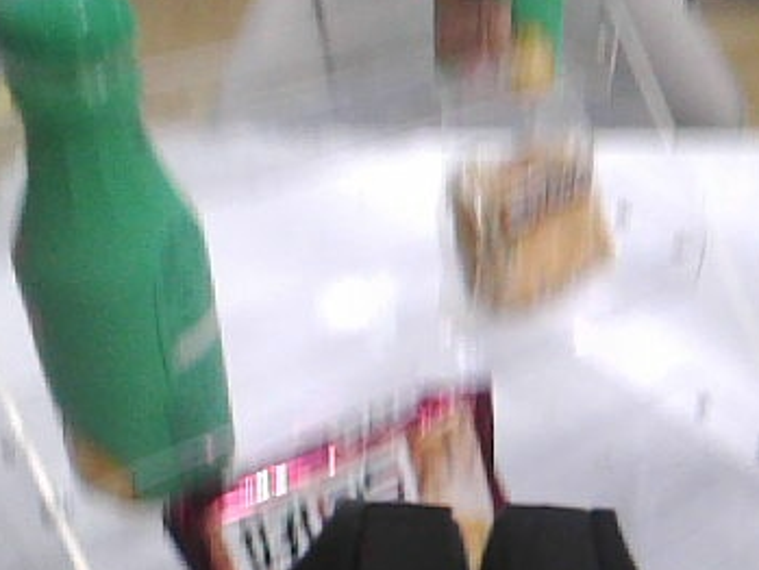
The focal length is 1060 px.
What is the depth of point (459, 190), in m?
0.502
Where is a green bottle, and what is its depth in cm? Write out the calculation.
Position in the image: (112, 266)
Endpoints: (14, 260), (189, 209)
Size in the image = sqrt((189 - 14)**2 + (260 - 209)**2) = 182 px
Actual size ~ 5.9 cm
Depth = focal length * actual size / size in the image = 1060 * 5.9 / 182 = 34.4 cm
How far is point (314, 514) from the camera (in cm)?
40.5
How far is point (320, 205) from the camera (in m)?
0.828
